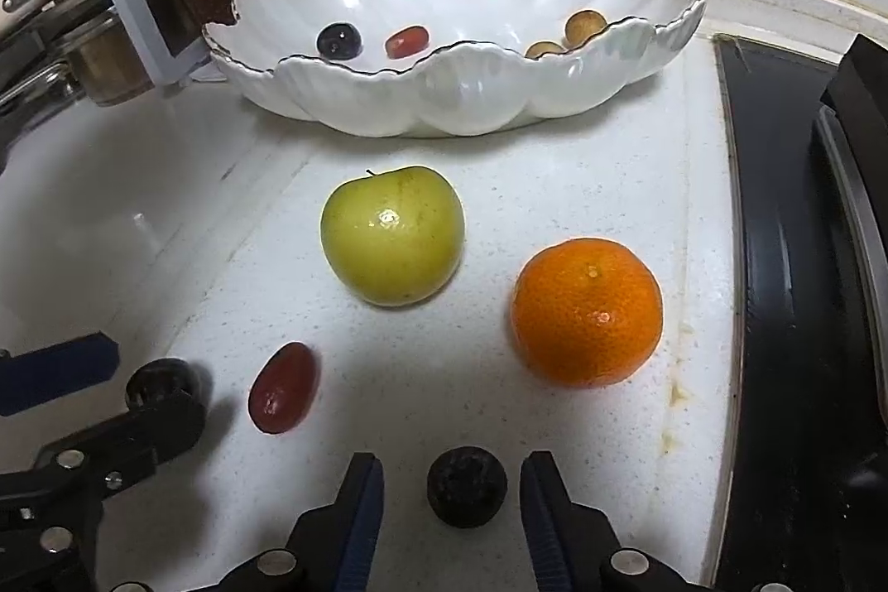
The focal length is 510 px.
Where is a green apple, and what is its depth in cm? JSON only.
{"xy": [391, 235], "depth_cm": 15.1}
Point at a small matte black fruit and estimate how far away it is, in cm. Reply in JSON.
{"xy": [468, 486], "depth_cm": 12.9}
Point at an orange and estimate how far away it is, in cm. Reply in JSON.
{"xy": [587, 311], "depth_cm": 13.3}
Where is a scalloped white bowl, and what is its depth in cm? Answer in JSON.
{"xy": [461, 89], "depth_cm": 17.1}
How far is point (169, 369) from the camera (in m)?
0.156
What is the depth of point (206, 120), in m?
0.304
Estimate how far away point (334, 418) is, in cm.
16.0
